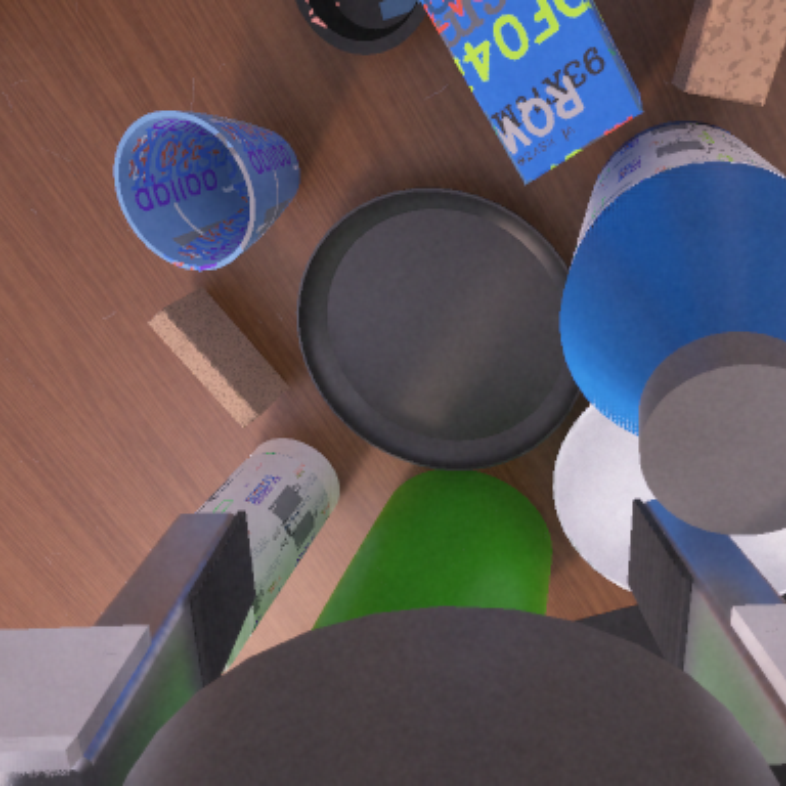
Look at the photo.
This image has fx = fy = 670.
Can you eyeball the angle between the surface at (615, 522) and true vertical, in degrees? 52°.
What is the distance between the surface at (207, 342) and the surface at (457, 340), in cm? 12 centimetres.
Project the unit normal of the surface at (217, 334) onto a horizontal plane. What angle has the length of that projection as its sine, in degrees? 90°.
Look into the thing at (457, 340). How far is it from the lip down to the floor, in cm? 1 centimetre.
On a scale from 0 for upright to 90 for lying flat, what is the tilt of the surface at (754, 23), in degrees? 90°.
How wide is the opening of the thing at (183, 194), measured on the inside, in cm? 5 centimetres.
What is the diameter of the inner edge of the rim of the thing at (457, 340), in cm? 13 centimetres.
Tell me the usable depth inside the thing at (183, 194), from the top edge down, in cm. 6 centimetres.
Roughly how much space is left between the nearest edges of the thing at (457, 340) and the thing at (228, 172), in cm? 2 centimetres.
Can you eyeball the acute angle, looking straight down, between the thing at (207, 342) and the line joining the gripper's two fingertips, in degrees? 52°.
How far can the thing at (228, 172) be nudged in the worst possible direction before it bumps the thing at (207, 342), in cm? 4 centimetres.
